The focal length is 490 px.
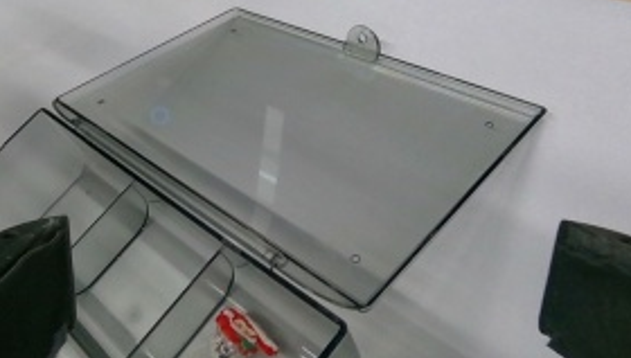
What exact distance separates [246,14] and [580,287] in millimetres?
258

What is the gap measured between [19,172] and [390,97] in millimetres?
181

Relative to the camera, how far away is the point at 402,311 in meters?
0.179

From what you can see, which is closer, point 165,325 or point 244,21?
point 165,325

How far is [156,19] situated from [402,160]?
202 millimetres

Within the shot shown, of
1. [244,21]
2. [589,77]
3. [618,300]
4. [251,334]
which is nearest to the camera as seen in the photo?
[618,300]

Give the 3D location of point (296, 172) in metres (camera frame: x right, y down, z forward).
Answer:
(-0.009, -0.003, 0.222)

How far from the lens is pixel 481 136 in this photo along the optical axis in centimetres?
21.1

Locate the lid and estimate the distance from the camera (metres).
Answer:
[298, 140], 0.233 metres

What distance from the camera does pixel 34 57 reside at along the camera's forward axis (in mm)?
333

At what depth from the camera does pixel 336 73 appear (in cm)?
25.1

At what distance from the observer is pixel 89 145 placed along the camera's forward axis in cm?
20.0

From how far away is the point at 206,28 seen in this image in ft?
0.979

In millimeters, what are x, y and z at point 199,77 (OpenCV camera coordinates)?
(-66, -58, 274)

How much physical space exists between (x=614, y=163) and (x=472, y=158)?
0.157 feet

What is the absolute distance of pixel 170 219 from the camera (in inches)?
8.59

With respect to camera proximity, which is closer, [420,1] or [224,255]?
[224,255]

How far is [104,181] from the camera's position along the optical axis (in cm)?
24.5
